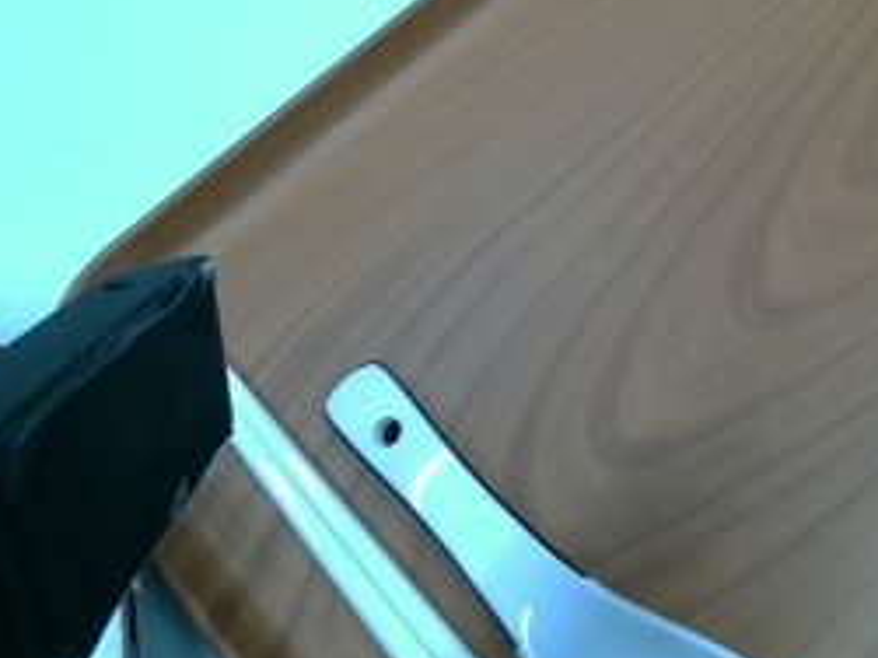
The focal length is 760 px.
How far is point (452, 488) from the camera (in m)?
0.153
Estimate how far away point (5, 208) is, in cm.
20.8
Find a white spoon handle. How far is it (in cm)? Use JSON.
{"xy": [512, 568], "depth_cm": 14.5}
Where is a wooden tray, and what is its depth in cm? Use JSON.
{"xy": [648, 194], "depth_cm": 19.0}
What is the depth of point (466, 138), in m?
0.202
